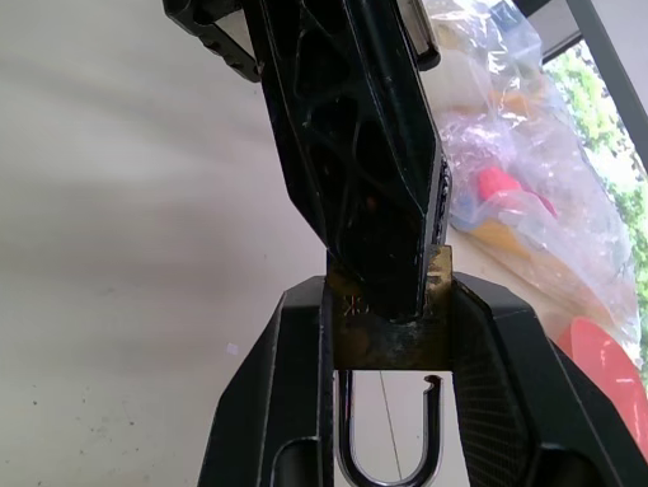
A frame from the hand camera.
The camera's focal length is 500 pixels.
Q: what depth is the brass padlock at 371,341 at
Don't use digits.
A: ninety-two millimetres
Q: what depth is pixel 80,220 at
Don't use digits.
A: two hundred five millimetres
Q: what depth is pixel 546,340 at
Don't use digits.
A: seventy-one millimetres
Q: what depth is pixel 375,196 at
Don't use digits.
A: eighty-five millimetres
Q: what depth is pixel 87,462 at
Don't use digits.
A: one hundred sixty-five millimetres
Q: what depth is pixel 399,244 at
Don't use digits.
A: eighty-six millimetres
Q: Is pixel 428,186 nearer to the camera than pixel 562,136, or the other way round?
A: pixel 428,186
